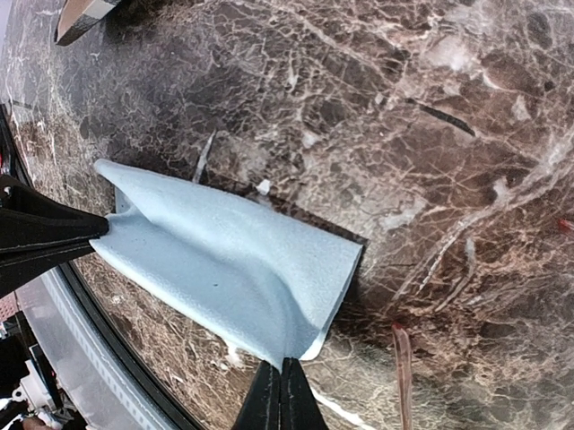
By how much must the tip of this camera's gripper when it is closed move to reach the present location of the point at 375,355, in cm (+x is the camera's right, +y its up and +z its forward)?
(3.4, 0.2, 0.6)

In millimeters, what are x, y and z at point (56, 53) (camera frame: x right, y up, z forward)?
(-194, 142, 194)

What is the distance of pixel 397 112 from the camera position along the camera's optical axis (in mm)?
80

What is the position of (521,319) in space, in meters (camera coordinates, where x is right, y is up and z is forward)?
(0.075, -0.032, 0.070)

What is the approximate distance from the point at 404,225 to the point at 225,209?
0.064 meters

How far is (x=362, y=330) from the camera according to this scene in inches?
3.97

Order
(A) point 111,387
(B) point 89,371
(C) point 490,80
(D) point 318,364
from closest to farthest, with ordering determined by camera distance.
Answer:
(C) point 490,80, (D) point 318,364, (A) point 111,387, (B) point 89,371

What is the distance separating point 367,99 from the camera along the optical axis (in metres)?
0.084

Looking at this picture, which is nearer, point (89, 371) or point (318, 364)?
point (318, 364)

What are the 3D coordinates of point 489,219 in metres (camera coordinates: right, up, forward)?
(0.059, -0.001, 0.072)

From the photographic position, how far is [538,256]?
66 mm

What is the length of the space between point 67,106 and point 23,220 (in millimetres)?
130

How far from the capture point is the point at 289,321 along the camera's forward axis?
0.103 metres

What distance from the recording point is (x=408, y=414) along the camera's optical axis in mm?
96

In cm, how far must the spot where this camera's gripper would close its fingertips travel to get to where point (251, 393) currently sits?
2.4

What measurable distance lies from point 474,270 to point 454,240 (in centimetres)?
1.2

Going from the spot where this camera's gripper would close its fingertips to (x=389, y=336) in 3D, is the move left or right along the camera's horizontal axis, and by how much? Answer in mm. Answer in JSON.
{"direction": "right", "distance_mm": 38}

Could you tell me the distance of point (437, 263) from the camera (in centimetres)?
8.3

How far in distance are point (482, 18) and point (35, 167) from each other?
0.381 meters

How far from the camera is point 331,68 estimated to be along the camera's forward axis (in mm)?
87

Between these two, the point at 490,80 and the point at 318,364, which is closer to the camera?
the point at 490,80

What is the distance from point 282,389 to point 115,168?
12.2 centimetres

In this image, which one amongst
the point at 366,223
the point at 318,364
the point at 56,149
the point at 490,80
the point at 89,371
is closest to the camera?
the point at 490,80

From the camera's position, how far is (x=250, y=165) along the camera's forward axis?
0.363 ft

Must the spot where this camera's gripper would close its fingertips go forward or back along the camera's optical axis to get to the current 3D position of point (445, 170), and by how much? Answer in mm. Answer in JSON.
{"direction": "back", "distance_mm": 17}

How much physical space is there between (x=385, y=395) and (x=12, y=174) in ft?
1.627

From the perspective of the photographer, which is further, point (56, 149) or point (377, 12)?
point (56, 149)
